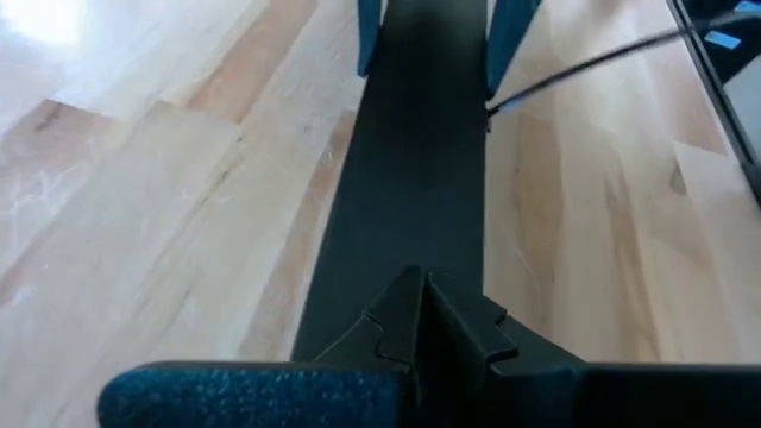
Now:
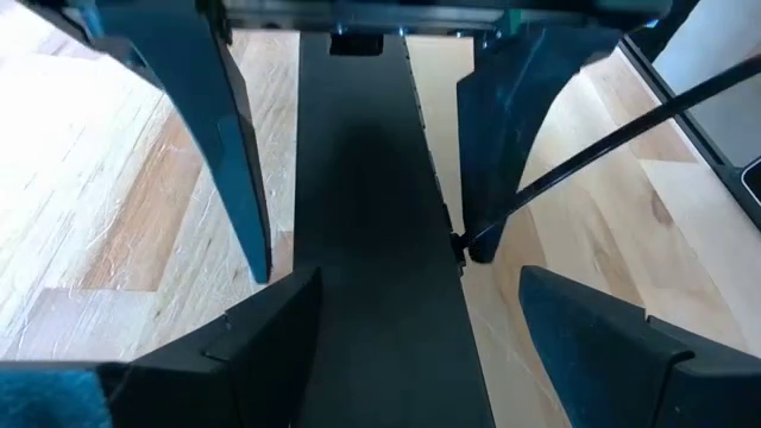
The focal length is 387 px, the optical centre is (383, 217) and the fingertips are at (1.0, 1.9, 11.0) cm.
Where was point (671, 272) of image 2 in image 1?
[671, 229]
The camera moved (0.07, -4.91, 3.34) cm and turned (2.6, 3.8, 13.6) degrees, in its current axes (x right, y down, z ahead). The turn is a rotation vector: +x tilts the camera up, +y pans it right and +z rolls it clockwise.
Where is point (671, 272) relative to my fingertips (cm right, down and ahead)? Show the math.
Match in image 1: (671, 229)
Lens distortion: small
Without the rotation = (671, 229) rotated by (-2.6, -3.8, -13.6) degrees = (630, 183)
Disparity in y = 183 − 272 = -89 px
Pixels from centre = 183 − 217 = -34 px
Depth = (focal length × move down − pixels from centre × move ahead) / disparity = (387 × (-4.91) − (-34) × 3.34) / (-89) = (-1900.17 − (-113.56)) / (-89) = -1786.61 / (-89) = 20.1 cm
Right of the camera ≈ 15.2 cm
Down from the camera ≈ 2.9 cm
From the fingertips = (right, down, depth) − fingertips = (15.2, 2.9, 20.1) − (1.0, 1.9, 11.0) = (14.2, 1.0, 9.1) cm
Would the fingertips close on that exact spot? no
